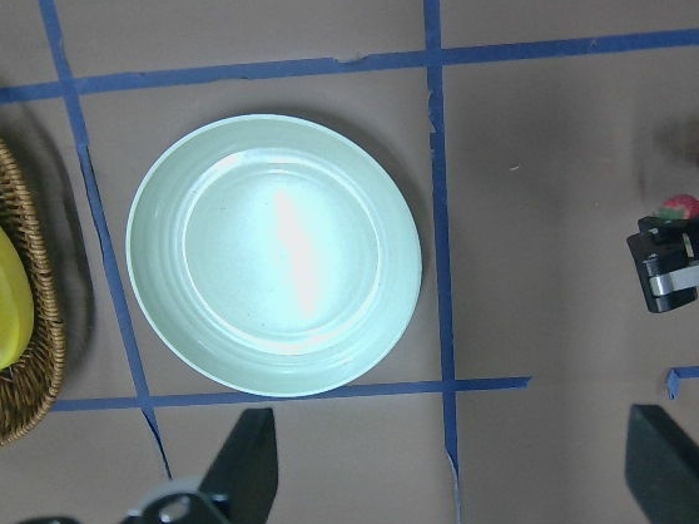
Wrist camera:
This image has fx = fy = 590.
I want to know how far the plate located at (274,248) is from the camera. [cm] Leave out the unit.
41
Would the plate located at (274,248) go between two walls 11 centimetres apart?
no
